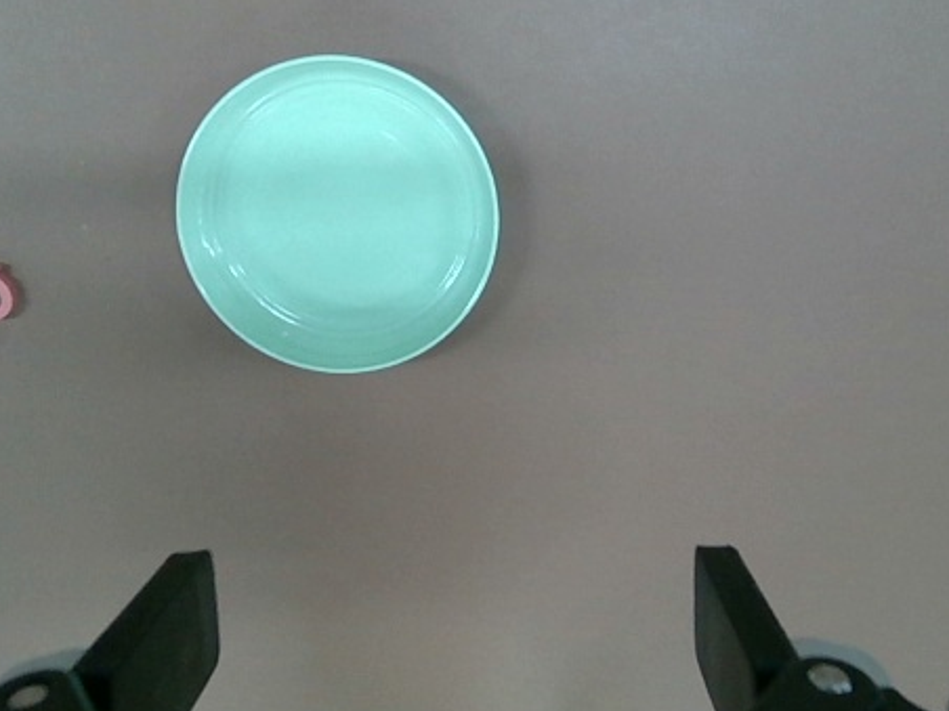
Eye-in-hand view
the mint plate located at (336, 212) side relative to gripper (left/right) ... left
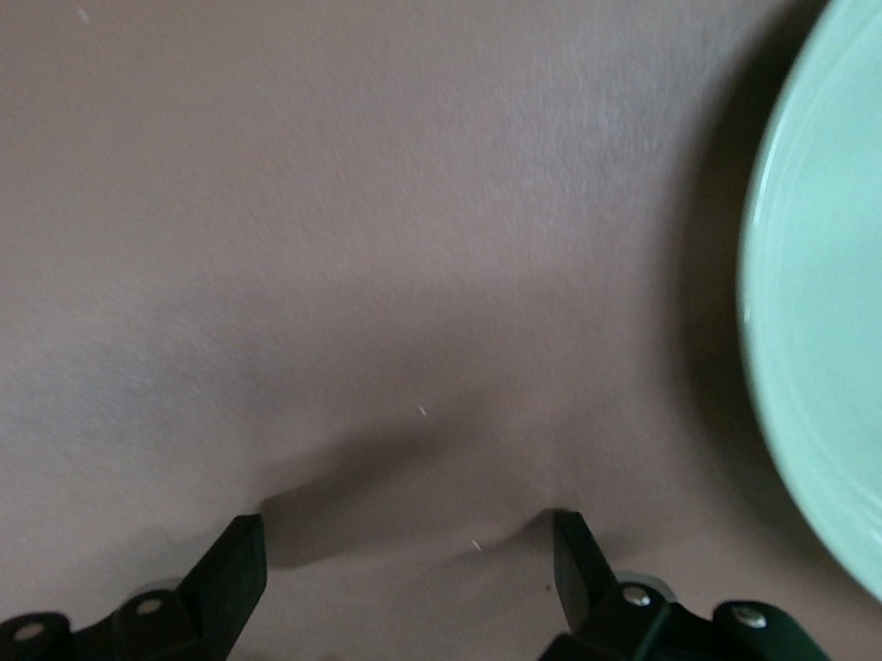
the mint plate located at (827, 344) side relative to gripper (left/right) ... right
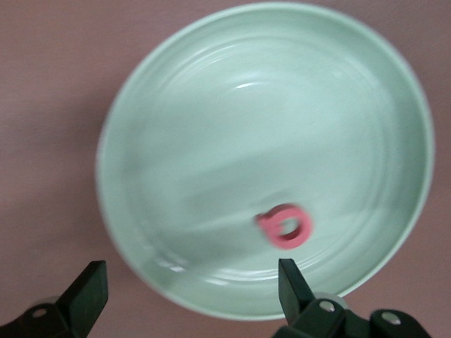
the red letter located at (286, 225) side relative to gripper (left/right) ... right
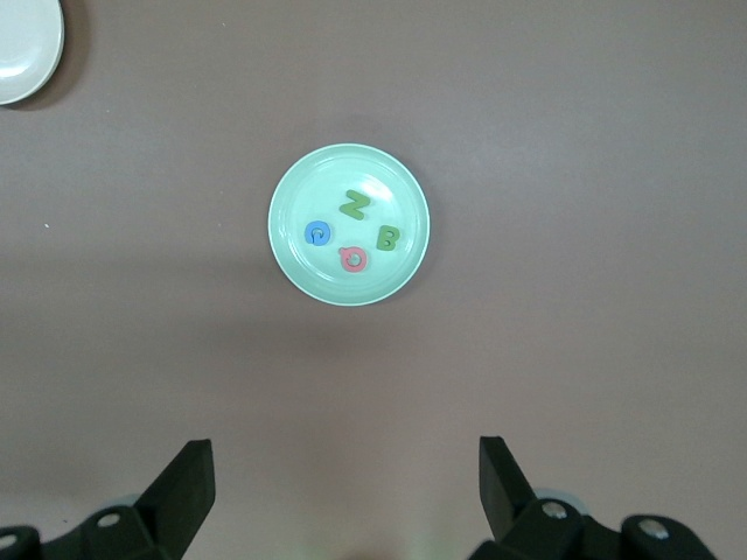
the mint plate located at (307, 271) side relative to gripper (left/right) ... left
